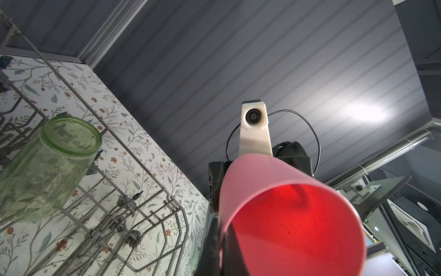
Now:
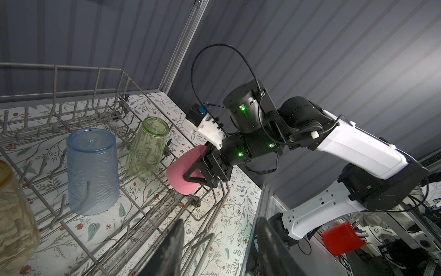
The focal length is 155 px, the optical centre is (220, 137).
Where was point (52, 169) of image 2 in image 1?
out of view
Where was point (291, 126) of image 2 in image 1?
moved
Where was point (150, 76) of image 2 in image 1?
[64, 35]
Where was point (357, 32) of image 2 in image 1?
[313, 66]
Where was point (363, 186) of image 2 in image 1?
moved
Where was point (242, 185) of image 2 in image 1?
[190, 200]
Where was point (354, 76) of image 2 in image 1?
[304, 105]
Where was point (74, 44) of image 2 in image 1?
out of view
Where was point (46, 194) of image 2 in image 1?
out of view
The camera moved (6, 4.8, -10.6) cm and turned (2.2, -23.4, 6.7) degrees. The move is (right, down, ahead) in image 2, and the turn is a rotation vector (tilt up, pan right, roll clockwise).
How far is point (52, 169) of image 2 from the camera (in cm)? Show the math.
Same point in image 1: out of view, so can't triangulate
Estimated depth: about 34.7 cm
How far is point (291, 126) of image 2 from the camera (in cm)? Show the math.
Same point in image 1: it moved, so can't triangulate
Estimated depth: about 24.6 cm
